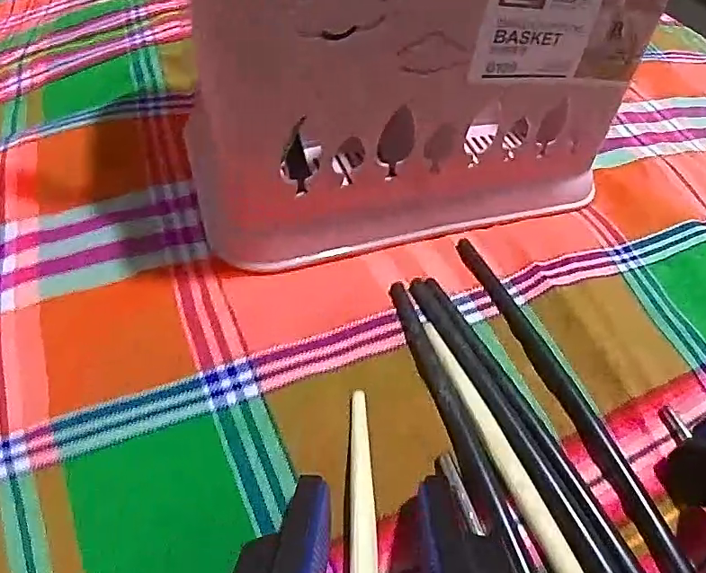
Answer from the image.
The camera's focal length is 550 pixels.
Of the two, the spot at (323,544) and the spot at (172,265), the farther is the spot at (172,265).
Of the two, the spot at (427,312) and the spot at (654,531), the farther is the spot at (427,312).
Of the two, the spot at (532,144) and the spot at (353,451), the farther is the spot at (532,144).
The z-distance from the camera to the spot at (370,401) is 14 cm.
